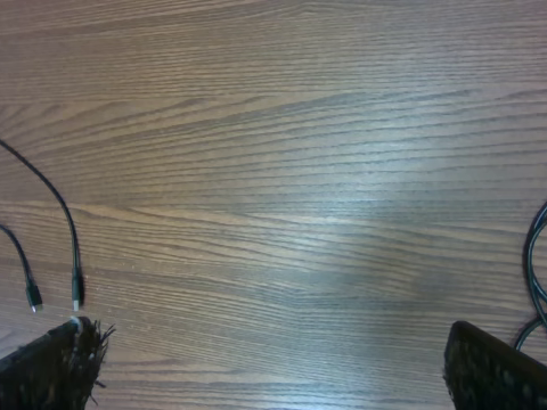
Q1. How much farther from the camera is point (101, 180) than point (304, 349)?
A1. 6.4cm.

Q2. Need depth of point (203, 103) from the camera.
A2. 39.2cm.

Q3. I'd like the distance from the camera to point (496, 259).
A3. 31.7cm.

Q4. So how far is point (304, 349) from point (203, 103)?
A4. 27.3cm.

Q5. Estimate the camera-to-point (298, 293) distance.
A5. 36.6cm.

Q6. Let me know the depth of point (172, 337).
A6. 40.5cm.

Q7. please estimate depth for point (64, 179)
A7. 44.3cm.

